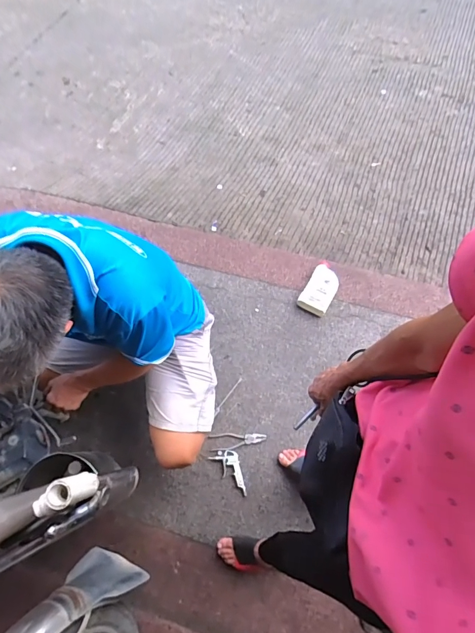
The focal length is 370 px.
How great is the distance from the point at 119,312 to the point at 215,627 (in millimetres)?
969

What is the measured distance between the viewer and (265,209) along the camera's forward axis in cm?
190.1

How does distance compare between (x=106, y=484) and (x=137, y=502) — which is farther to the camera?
(x=137, y=502)

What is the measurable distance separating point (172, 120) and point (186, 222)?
0.949m

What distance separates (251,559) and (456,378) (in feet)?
3.405

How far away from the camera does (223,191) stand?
6.452 ft

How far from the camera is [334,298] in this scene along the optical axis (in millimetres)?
1549

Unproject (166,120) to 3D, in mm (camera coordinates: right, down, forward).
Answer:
(-442, -1227, 2335)

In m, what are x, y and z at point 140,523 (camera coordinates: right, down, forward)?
(-0.312, 0.665, 1.200)

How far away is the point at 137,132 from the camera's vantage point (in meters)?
2.309

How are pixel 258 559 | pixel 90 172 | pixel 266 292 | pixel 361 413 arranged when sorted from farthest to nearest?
pixel 90 172, pixel 266 292, pixel 258 559, pixel 361 413

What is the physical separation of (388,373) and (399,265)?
1.513 metres

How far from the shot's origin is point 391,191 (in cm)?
209.0

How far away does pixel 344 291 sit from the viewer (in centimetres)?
156.6

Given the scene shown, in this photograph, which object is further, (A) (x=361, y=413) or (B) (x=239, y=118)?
(B) (x=239, y=118)

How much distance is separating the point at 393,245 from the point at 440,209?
1.405ft

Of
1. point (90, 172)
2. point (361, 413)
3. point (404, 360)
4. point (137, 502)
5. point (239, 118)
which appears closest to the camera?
point (404, 360)

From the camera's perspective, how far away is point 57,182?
1.938 m

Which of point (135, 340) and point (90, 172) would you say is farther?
point (90, 172)

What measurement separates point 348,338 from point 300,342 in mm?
192

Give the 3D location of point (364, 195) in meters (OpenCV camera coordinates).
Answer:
(0.701, -0.668, 2.064)

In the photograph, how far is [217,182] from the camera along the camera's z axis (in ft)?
6.653

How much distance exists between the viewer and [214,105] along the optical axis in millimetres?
2526
